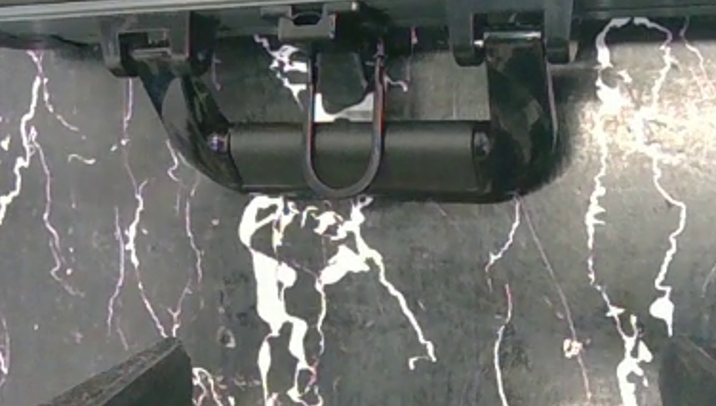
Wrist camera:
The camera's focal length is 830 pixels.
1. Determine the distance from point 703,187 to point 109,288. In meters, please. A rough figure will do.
0.23 m
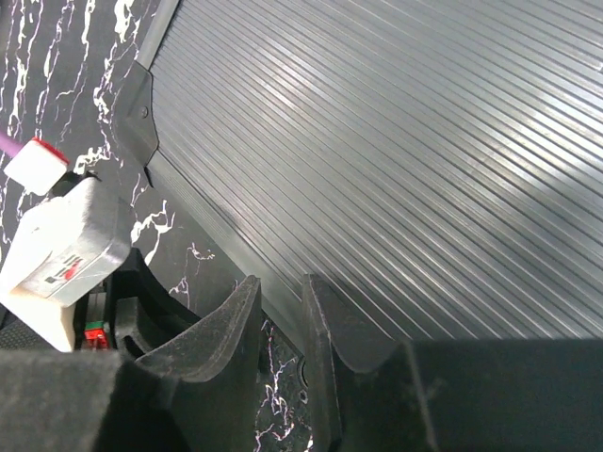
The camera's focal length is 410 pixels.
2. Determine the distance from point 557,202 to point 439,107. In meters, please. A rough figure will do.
0.05 m
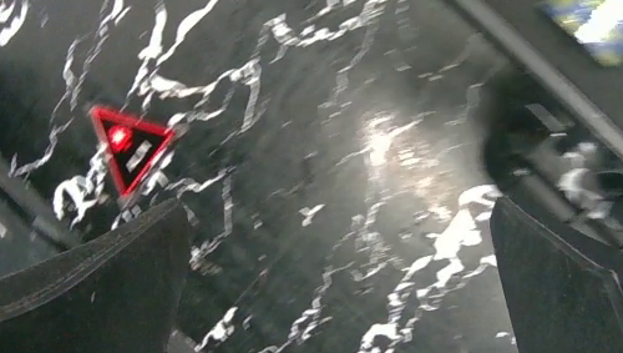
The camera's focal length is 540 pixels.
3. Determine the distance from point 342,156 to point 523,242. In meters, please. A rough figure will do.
0.19 m
